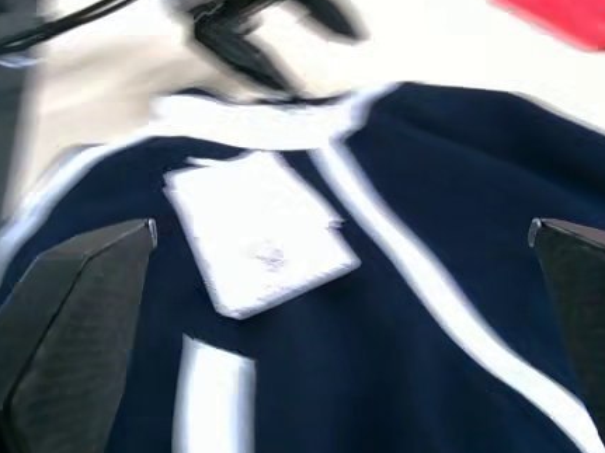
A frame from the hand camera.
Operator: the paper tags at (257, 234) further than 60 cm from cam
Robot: No
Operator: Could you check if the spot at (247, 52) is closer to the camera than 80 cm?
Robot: Yes
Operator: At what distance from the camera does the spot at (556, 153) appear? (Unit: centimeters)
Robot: It's about 29.8 cm away.
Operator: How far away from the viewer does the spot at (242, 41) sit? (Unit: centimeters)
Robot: It's roughly 34.1 cm from the lens.
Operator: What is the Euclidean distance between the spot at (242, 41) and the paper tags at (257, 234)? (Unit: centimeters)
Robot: Just about 15.0 cm.
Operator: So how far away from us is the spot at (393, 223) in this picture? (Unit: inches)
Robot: It's roughly 10.4 in from the lens.
